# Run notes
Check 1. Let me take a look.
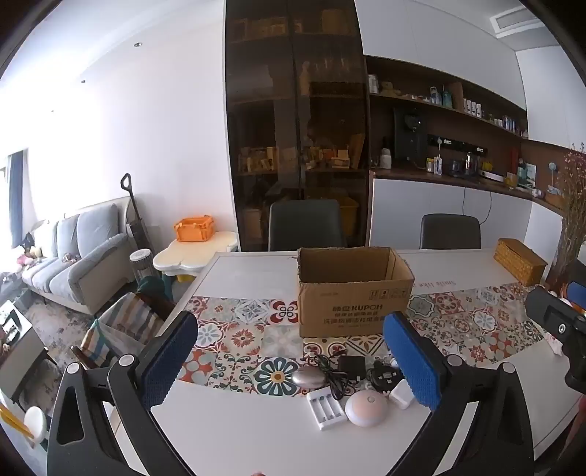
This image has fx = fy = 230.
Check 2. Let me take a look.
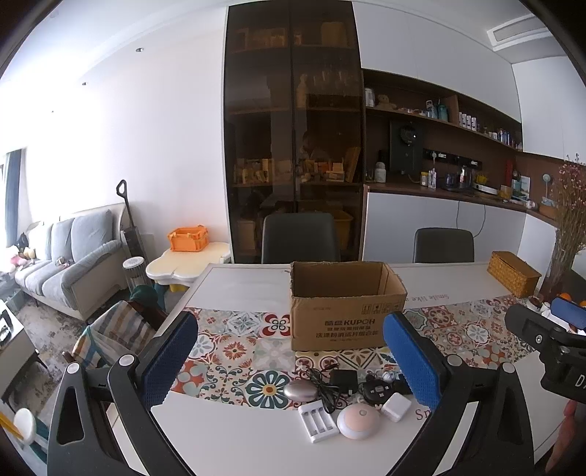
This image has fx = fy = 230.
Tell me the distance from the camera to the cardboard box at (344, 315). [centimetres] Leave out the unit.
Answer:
40.7
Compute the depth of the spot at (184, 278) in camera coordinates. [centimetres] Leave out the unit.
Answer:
127.6
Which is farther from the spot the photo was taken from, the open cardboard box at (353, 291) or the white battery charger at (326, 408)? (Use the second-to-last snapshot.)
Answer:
open cardboard box
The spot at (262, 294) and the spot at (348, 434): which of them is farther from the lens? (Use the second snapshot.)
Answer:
spot at (262, 294)
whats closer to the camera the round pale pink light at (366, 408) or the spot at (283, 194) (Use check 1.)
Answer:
round pale pink light at (366, 408)
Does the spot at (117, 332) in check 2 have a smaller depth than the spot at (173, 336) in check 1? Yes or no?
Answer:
no
